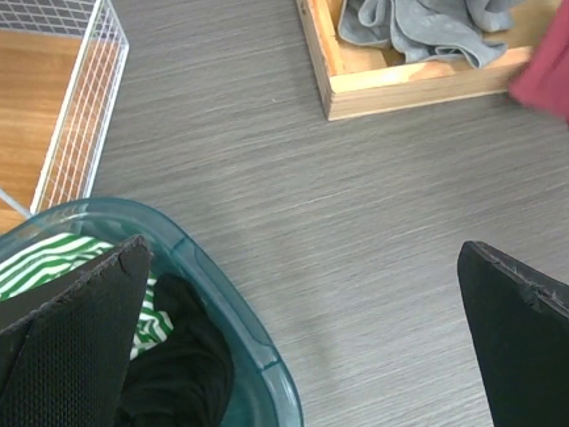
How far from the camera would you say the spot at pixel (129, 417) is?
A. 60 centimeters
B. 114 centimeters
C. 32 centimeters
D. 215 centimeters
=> C.
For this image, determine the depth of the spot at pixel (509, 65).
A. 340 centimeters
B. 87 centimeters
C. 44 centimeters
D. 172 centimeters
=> C.
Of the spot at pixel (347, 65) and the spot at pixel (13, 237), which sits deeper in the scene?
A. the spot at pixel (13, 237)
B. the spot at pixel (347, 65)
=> B.
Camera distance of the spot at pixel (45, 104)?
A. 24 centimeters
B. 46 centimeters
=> B.
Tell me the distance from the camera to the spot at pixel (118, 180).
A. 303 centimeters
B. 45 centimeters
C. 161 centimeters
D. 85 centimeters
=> B.
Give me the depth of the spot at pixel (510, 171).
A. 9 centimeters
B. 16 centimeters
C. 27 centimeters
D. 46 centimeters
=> D.
